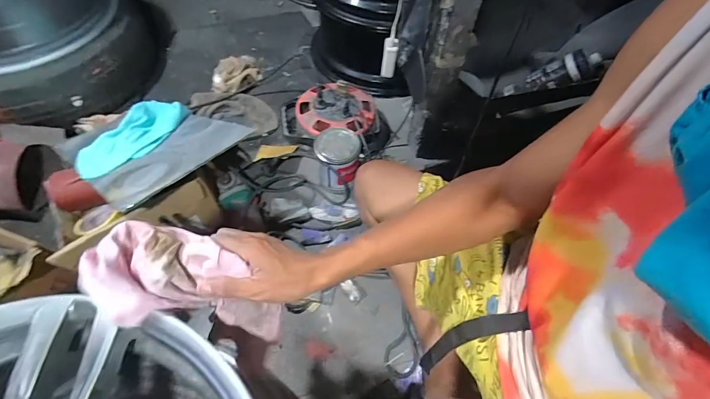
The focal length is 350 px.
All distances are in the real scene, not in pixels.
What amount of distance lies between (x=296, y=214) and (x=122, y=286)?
48.8 cm

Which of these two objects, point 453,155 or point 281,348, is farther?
point 453,155

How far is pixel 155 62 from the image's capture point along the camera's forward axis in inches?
44.14

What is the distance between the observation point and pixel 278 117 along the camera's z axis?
97.3 cm

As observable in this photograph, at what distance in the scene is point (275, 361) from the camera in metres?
0.67

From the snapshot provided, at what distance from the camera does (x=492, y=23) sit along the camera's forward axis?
1356 millimetres

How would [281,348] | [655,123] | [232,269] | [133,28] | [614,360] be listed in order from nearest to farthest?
[655,123]
[614,360]
[232,269]
[281,348]
[133,28]

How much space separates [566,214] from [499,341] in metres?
0.17

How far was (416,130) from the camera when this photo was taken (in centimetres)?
77.0

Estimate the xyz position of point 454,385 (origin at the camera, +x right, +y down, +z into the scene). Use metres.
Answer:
(0.167, 0.314, 0.589)

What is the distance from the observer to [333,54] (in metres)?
1.01

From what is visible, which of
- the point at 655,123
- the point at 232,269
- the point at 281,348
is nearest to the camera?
the point at 655,123

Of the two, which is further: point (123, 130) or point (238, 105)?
point (238, 105)

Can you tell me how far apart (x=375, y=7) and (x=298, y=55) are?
1.233 feet

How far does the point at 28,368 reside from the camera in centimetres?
33.2

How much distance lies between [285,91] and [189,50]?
35.8 cm

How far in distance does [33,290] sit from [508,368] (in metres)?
0.82

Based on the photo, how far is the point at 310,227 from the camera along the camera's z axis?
0.82 m

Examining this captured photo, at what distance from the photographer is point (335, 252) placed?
0.40 metres

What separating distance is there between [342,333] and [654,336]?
0.57m

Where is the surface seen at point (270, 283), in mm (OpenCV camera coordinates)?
(-93, 92, 381)

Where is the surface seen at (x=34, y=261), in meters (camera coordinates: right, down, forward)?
(-0.559, 0.108, 0.609)

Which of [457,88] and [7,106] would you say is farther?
[7,106]
